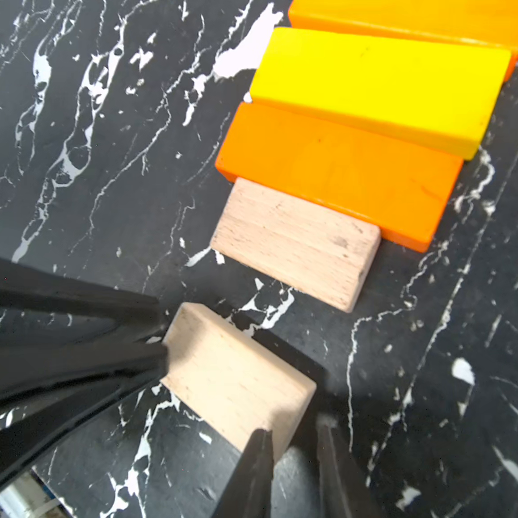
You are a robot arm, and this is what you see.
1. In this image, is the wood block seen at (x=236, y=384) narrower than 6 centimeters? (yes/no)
yes
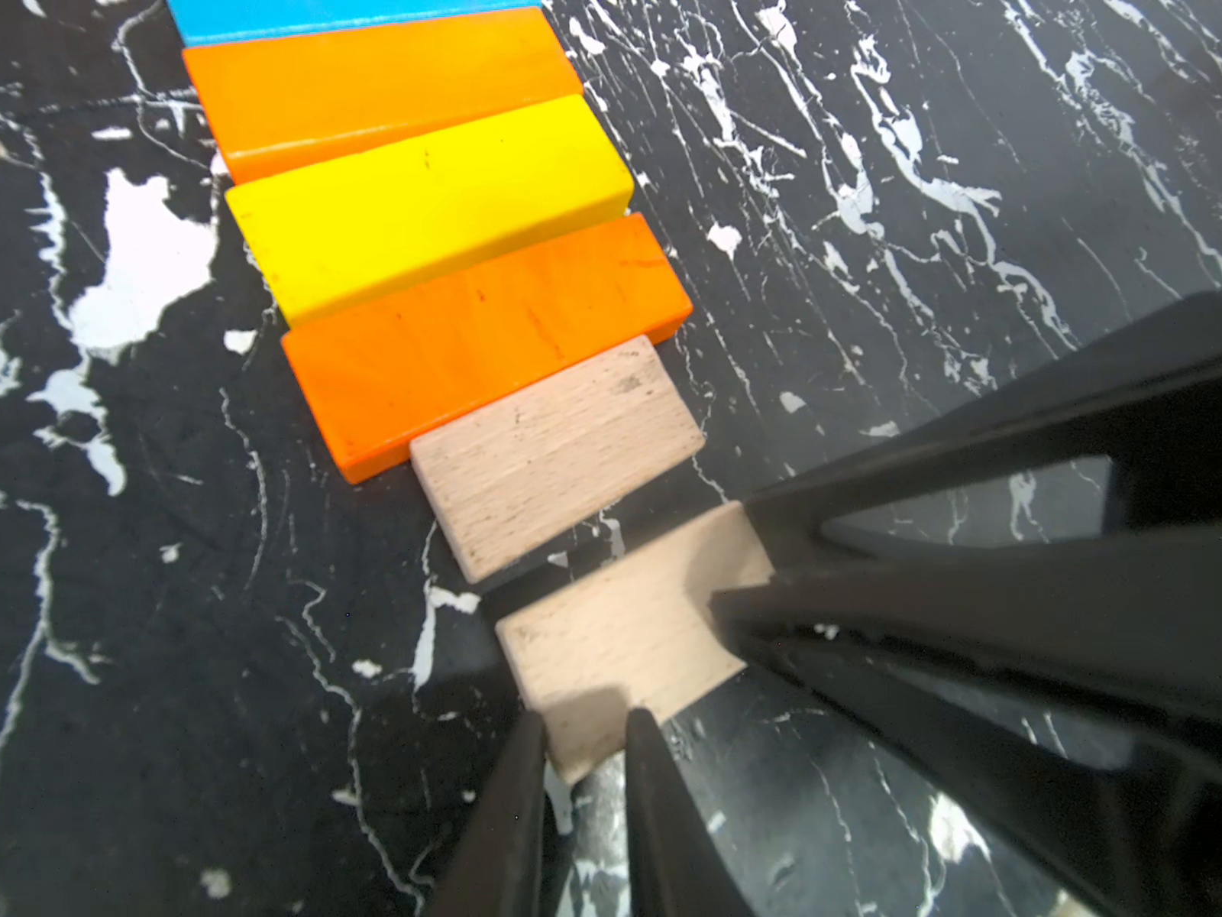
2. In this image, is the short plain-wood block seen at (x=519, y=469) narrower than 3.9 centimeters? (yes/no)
yes
